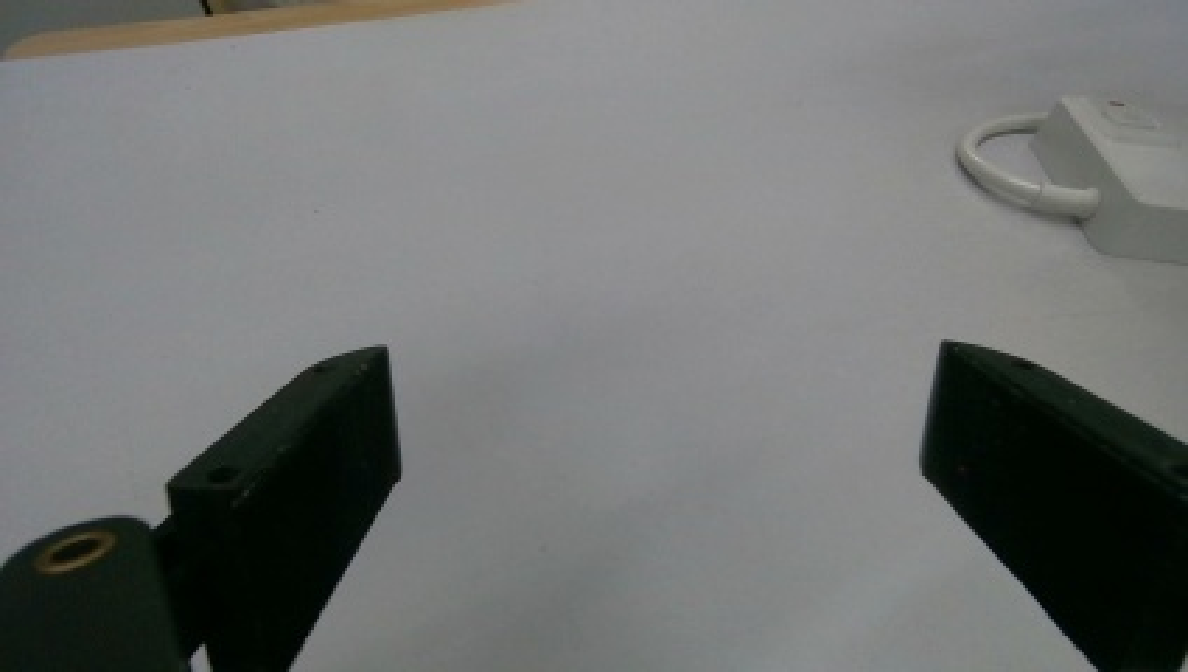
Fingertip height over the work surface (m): 0.059
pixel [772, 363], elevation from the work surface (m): 0.000
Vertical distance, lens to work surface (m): 0.149
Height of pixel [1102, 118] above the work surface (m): 0.025
